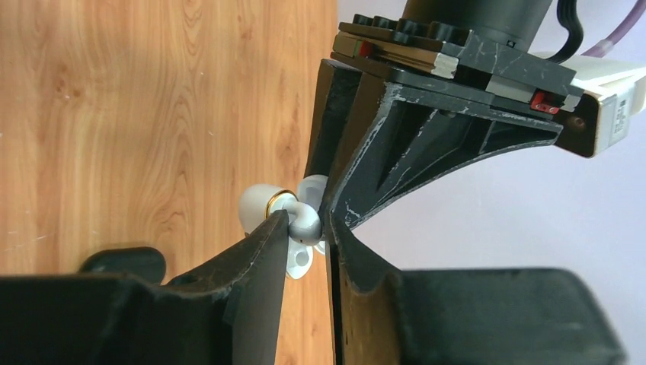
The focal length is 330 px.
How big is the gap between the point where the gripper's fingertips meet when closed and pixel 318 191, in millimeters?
16

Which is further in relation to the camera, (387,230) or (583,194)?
(387,230)

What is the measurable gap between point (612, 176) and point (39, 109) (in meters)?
0.59

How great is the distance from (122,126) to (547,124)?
0.30 meters

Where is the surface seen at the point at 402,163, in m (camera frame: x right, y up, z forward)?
(0.036, 0.008, 0.144)

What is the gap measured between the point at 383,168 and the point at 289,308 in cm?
37.6

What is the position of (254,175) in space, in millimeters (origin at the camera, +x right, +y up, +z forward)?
(-83, 7, 416)

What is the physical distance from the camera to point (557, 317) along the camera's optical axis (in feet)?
0.10

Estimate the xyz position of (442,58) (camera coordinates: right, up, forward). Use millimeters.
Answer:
(38, 38, 102)

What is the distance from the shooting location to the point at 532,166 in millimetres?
450

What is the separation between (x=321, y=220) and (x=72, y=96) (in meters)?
0.23

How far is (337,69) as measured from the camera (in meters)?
0.15

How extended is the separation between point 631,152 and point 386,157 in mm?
433

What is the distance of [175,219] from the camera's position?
0.32m

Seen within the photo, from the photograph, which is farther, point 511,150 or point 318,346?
point 318,346

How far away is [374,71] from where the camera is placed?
0.392 feet

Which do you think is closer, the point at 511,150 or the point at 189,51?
the point at 511,150

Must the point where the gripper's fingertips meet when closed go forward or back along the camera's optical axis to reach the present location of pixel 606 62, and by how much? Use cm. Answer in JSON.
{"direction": "forward", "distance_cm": 2.0}

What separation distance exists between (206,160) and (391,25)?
0.881 feet

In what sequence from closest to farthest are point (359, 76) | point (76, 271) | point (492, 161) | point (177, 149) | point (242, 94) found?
1. point (359, 76)
2. point (76, 271)
3. point (177, 149)
4. point (242, 94)
5. point (492, 161)

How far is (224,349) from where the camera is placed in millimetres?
63

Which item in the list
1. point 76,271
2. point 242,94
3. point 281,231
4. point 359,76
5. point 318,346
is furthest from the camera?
point 318,346

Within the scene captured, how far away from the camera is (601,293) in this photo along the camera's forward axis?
15.87 inches

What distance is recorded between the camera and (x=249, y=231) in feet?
0.52

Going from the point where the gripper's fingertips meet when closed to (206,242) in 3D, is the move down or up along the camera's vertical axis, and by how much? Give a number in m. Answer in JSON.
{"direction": "down", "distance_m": 0.049}

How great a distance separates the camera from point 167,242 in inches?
12.22

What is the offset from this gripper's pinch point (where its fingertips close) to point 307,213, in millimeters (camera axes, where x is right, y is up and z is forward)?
(0, 3, -1)
